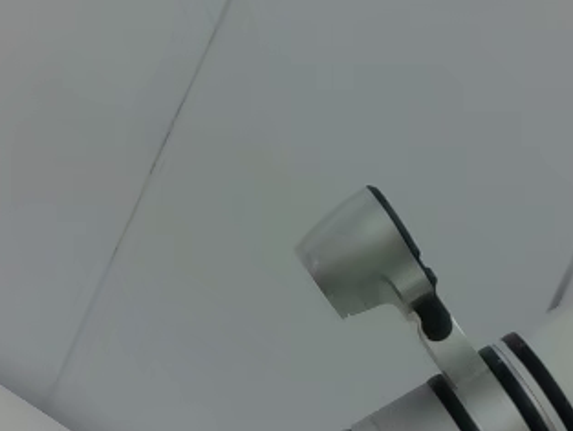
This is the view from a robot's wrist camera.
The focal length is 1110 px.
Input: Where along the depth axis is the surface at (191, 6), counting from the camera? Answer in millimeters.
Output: I'd estimate 1042 mm.
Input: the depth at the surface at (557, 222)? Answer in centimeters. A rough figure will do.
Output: The depth is 88 cm.
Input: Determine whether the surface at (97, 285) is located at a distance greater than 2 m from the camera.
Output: no
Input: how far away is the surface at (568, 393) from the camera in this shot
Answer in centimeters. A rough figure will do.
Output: That's 48 cm.
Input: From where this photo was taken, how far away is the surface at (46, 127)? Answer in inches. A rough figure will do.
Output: Somewhere near 42 in.
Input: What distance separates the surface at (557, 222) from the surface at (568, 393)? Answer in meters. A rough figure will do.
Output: About 0.41 m, straight-line.
